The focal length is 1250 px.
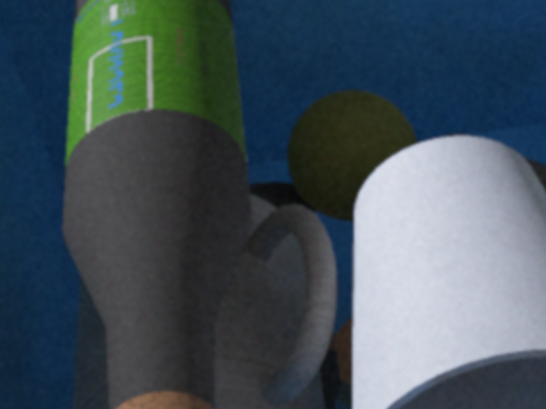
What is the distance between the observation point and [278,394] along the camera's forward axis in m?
0.39

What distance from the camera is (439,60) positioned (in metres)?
0.60

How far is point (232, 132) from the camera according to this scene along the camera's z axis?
413mm

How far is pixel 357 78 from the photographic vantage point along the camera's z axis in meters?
0.60

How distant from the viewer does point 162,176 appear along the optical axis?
0.38 meters

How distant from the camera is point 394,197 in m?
0.39

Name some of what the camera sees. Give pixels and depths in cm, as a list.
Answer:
- bottle (157, 195): 37.8 cm
- cup (471, 302): 33.6 cm
- ball (343, 148): 51.1 cm
